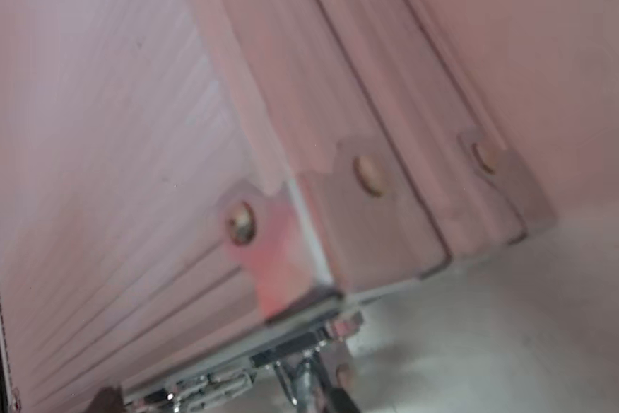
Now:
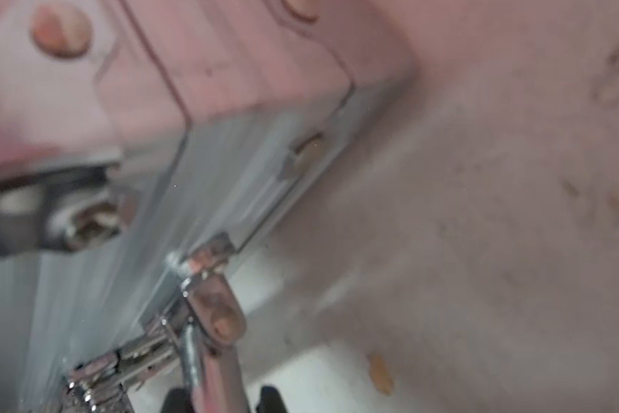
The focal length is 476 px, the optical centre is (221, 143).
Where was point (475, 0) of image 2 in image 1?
[592, 185]
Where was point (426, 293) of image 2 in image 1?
[501, 386]
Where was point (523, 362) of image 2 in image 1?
out of view
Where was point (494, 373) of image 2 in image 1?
out of view
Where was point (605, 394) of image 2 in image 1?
out of view
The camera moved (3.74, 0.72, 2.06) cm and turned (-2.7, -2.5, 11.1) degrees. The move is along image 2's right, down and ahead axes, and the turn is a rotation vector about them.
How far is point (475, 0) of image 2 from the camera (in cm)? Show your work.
Same point in image 1: (592, 185)
Lens distortion: small, but non-square pixels can throw off triangulation
Depth ≈ 6.3 cm
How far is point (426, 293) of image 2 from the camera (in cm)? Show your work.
Same point in image 1: (501, 386)
Lens distortion: small, but non-square pixels can throw off triangulation
Depth ≈ 7.9 cm
